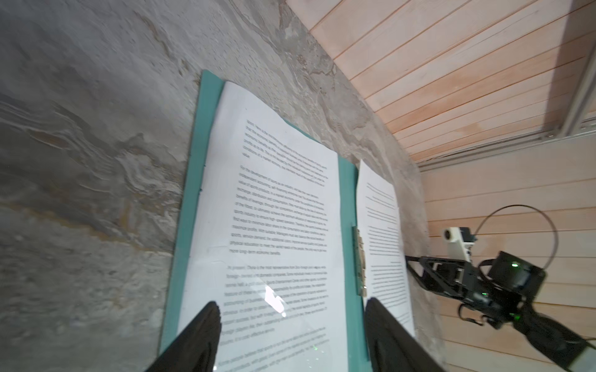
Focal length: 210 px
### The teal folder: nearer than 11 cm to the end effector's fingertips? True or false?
False

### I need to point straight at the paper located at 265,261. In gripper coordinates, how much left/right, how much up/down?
2.4 cm to the left, then 5.9 cm down

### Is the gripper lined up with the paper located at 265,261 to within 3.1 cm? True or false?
False

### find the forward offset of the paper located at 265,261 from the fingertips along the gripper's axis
9.0 cm

